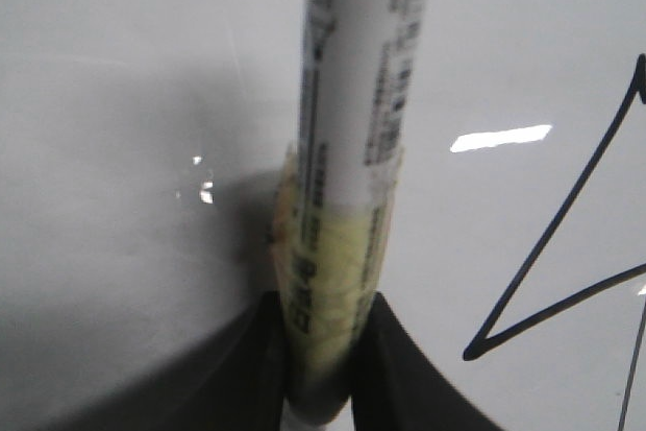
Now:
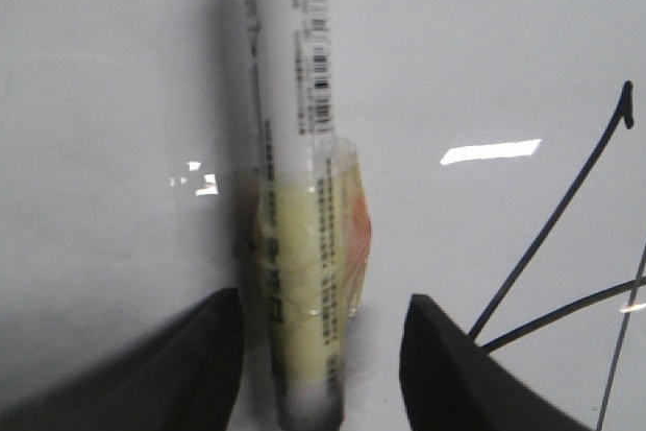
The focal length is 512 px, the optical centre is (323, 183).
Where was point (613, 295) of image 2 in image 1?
[633, 277]
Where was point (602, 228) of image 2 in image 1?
[620, 208]
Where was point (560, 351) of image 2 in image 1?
[580, 336]
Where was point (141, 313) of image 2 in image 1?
[149, 311]
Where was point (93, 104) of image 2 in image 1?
[90, 101]
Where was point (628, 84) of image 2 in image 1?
[642, 57]
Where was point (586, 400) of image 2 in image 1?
[608, 385]
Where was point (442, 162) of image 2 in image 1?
[452, 149]
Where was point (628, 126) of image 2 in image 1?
[644, 101]
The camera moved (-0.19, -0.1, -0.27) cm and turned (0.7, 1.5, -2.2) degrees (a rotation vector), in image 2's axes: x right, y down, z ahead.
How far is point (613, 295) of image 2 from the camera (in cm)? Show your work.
Match in image 1: (633, 277)
Lens distortion: small
Without the rotation = (633, 277) rotated by (-0.7, -1.5, 2.2) degrees = (612, 293)
Disparity in y = 293 - 295 = -2 px, too small to triangulate
Estimated depth ≈ 18.7 cm
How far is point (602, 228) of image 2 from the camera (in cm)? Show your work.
Match in image 1: (620, 208)
Lens distortion: small
Without the rotation = (620, 208) rotated by (-0.7, -1.5, 2.2) degrees = (601, 225)
Disparity in y = 225 - 228 = -3 px, too small to triangulate
Estimated depth ≈ 17.8 cm
